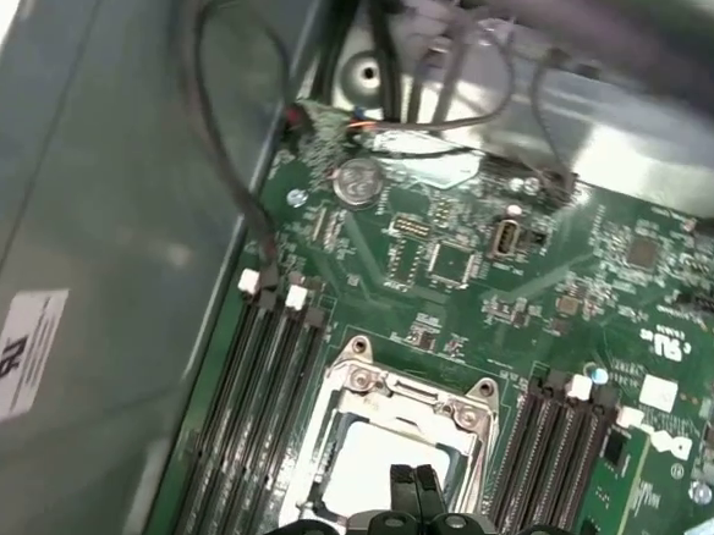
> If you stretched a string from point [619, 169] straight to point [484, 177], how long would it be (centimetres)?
6 centimetres
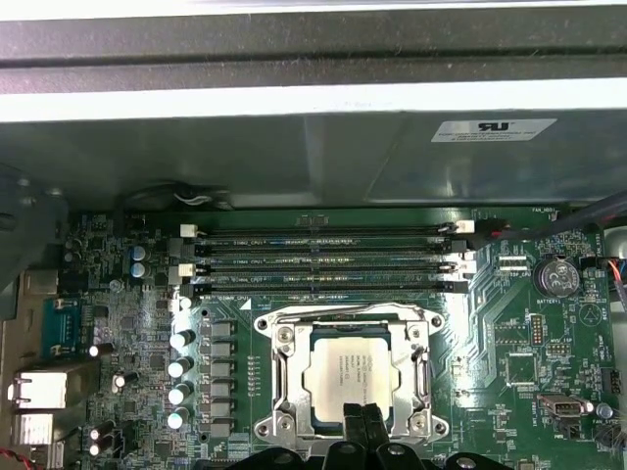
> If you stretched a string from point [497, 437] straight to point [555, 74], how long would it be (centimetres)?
20 centimetres
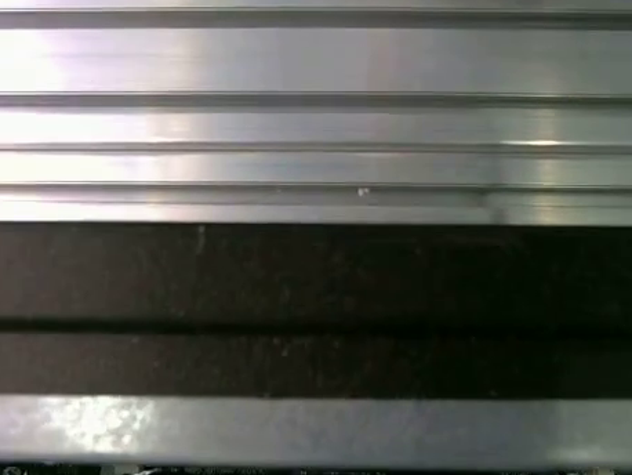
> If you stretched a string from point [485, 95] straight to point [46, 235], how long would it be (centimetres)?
22 centimetres
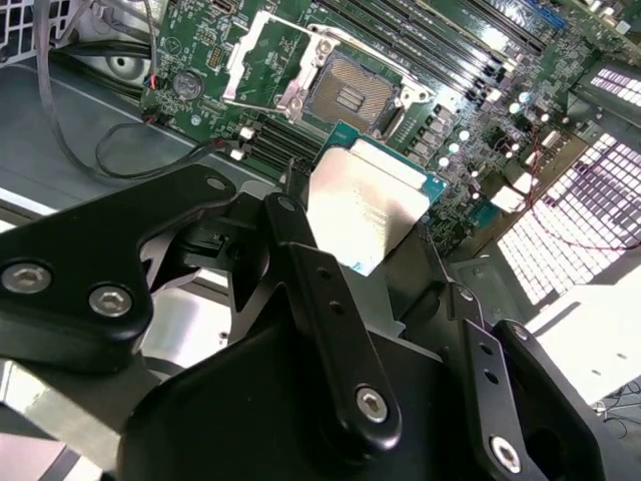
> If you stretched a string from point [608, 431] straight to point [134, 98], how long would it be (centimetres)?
36 centimetres
